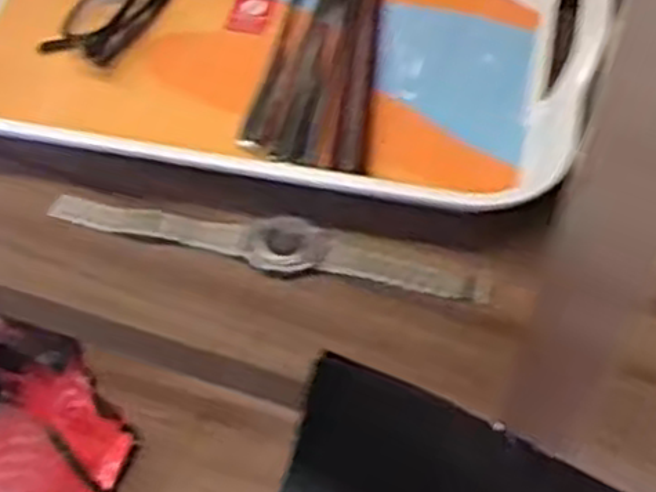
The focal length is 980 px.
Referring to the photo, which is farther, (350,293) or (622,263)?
(350,293)

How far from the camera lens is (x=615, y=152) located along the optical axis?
269 mm

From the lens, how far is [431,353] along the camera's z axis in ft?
1.453

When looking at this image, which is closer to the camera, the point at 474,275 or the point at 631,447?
the point at 631,447

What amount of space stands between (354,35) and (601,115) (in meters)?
0.301

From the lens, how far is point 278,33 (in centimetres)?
54.9

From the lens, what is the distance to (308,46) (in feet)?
1.775

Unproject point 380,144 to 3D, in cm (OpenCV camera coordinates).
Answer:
(2.7, -5.2, 50.8)

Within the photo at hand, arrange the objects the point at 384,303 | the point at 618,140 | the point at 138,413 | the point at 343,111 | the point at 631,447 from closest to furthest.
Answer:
1. the point at 618,140
2. the point at 631,447
3. the point at 384,303
4. the point at 343,111
5. the point at 138,413

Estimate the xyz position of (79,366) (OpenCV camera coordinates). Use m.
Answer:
(-0.184, 0.089, 0.718)

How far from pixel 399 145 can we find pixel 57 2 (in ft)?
0.729

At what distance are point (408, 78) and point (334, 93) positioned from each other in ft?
0.654

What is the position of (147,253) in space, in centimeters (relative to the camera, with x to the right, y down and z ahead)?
(-8.5, 0.4, 45.7)

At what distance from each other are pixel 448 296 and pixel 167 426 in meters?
0.467

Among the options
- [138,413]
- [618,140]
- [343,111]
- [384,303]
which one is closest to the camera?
[618,140]

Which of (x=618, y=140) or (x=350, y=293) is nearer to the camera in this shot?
(x=618, y=140)

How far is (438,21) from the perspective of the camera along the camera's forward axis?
69.4 centimetres

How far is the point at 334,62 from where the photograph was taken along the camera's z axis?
0.534 meters

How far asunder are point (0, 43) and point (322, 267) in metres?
0.240

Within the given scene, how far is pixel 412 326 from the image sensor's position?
45.2 centimetres

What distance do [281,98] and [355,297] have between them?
0.402ft

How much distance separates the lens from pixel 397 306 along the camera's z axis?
1.503ft

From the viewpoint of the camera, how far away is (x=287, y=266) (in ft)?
1.519
